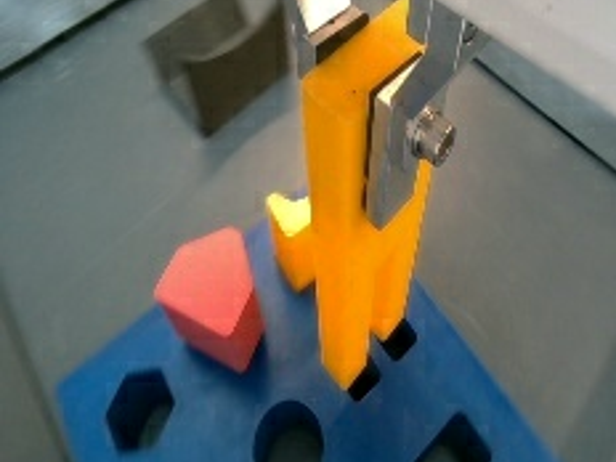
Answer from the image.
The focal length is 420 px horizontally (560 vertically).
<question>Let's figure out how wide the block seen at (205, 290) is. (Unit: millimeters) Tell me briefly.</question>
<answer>Best guess: 52 millimetres.</answer>
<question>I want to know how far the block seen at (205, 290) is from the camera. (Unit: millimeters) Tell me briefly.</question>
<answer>Roughly 238 millimetres from the viewpoint.</answer>
